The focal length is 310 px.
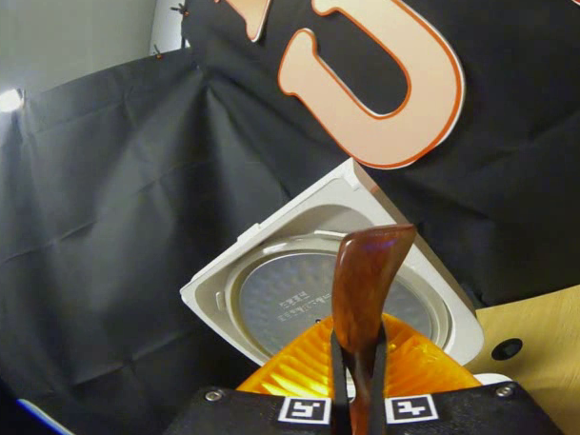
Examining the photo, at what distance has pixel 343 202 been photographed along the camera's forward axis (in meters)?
0.193

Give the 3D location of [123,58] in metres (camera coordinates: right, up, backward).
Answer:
(-1.276, 1.178, -1.667)

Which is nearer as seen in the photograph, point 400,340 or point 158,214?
point 400,340

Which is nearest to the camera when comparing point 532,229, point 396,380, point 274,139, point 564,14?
point 396,380

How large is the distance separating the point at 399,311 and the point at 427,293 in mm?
35

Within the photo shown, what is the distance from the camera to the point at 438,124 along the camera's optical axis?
32.2 centimetres

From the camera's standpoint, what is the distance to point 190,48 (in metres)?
0.774

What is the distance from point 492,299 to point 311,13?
609 millimetres

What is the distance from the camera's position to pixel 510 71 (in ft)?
0.720

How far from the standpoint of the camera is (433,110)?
0.316 m

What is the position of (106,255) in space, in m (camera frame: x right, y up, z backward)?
(-0.478, -0.126, -0.680)

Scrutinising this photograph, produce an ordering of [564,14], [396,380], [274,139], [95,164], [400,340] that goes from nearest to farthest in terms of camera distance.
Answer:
[396,380] → [400,340] → [564,14] → [274,139] → [95,164]

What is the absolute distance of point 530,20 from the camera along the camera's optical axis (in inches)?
6.49

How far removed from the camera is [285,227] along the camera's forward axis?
0.217 metres

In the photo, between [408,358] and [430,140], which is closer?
[408,358]

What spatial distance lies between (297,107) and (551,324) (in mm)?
622

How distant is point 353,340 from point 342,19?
414 mm

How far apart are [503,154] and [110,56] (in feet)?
7.572

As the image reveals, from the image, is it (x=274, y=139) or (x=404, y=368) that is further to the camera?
(x=274, y=139)

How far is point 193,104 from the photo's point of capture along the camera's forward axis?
848 mm

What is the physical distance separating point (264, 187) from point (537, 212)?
0.620 m

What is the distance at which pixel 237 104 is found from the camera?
27.86 inches

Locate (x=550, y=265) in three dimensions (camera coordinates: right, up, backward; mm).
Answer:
(358, -95, -315)
